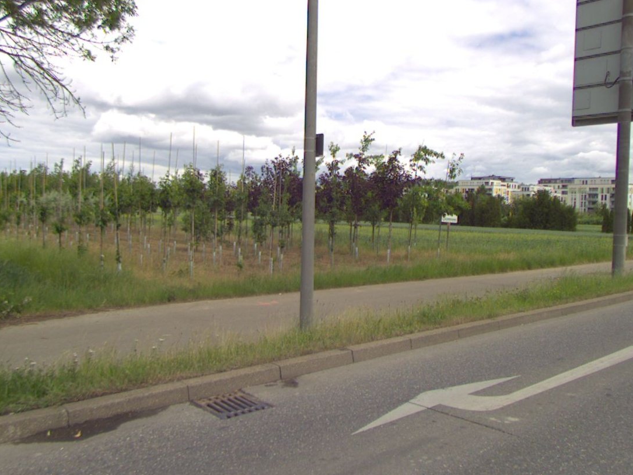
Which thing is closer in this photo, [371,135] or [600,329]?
[600,329]

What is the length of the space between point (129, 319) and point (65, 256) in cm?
810

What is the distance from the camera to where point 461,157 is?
86.6ft

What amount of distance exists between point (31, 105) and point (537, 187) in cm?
7438

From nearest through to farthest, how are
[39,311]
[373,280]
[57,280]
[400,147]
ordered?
[39,311]
[57,280]
[373,280]
[400,147]

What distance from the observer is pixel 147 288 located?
12584mm

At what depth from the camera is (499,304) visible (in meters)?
8.93

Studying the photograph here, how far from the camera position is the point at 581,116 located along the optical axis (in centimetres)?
1668

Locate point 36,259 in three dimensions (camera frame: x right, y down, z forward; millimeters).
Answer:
(-8355, 655, 16815)

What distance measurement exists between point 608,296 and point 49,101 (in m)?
10.8

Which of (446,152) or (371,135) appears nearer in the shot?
(446,152)

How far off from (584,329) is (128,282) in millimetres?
9043

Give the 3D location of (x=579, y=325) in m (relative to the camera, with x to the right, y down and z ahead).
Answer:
(3.72, 1.21, 8.52)

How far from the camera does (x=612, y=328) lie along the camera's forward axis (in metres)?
8.37

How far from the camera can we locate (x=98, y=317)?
10303mm

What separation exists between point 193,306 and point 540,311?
663cm

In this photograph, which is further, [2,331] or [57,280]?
[57,280]

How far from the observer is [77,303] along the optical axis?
443 inches

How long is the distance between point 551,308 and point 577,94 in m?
9.42

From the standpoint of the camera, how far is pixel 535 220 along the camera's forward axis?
252 feet

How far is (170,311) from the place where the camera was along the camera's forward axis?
37.0 ft

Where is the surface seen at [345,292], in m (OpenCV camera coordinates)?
(0.75, 1.37, 15.16)

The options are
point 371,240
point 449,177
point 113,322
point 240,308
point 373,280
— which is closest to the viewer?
point 113,322
